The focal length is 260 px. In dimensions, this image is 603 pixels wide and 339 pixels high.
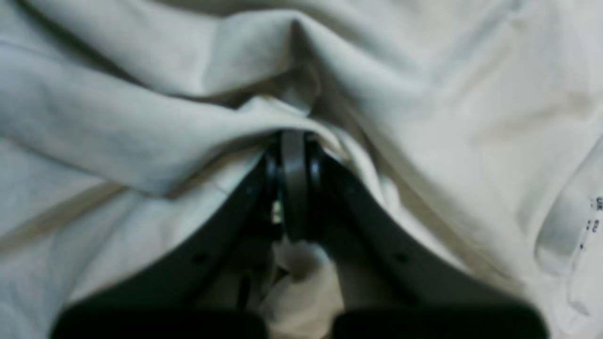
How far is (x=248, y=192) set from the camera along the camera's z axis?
83 millimetres

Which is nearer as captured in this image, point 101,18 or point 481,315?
point 481,315

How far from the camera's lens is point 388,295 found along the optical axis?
55 mm

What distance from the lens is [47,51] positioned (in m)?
0.10

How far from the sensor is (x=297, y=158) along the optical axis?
95 millimetres

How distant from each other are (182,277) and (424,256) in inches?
2.08

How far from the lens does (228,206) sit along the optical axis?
77 mm

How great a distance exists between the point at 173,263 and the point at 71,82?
8.6cm

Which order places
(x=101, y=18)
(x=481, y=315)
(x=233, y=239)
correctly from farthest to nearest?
1. (x=101, y=18)
2. (x=233, y=239)
3. (x=481, y=315)

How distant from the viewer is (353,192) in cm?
8.2

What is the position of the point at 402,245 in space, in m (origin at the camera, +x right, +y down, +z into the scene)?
(0.024, 0.018, 0.062)

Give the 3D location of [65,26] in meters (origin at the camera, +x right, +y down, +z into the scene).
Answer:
(-0.088, -0.054, 0.094)

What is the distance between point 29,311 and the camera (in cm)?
12.0

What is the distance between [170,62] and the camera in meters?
0.10

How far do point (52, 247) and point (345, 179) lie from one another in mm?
136

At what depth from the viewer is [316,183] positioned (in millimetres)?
95

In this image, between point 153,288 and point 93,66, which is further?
point 93,66

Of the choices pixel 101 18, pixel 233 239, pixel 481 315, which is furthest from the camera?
pixel 101 18

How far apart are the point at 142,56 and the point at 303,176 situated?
77 millimetres

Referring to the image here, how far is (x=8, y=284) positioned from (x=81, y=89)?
102 millimetres

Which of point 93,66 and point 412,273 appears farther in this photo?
point 93,66

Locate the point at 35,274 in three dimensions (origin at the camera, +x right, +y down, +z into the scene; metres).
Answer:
(-0.125, 0.049, 0.118)
